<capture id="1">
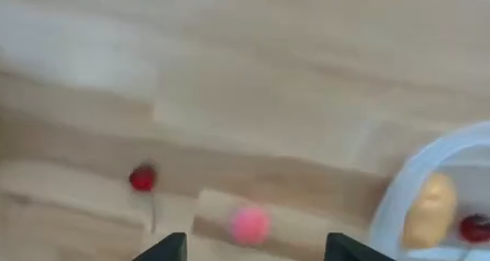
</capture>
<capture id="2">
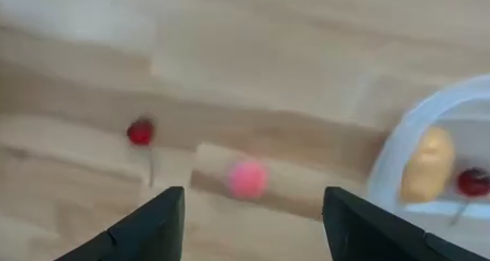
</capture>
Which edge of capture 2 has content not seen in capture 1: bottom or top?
bottom
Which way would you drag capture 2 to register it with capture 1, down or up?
down
